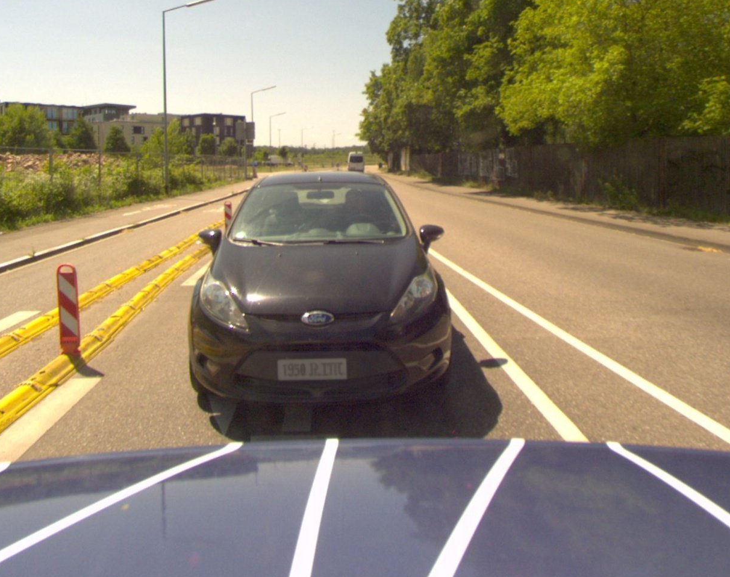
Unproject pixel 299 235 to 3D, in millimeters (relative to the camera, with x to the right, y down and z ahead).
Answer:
(-650, -527, 5331)

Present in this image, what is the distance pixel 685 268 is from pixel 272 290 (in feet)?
26.3

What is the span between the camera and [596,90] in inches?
515

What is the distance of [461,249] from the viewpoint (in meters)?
10.5

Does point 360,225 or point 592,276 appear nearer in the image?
point 360,225

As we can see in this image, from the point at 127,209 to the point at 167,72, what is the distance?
769 centimetres

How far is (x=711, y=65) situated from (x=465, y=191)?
40.5 feet

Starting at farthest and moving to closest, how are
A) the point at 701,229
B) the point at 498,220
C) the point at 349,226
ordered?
the point at 498,220 > the point at 701,229 > the point at 349,226

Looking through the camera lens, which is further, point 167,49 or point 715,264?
point 167,49

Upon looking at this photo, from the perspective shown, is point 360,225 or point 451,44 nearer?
point 360,225

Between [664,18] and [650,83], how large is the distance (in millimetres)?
1704

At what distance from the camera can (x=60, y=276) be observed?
8.39 metres

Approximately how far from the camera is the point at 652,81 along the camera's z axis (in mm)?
16193

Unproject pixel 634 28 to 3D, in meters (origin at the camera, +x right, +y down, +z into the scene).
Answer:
(7.48, -7.17, 14.49)

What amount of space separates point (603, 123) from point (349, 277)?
1355 centimetres

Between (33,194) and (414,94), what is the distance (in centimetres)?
2154

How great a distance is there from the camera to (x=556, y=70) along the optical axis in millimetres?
16701

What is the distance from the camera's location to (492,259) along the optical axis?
9488 mm

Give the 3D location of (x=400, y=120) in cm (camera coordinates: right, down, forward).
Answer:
(218, -1030, 3261)

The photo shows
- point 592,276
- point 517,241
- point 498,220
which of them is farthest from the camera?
point 498,220

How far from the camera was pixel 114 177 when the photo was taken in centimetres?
1918

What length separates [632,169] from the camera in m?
16.3

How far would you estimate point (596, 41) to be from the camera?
561 inches
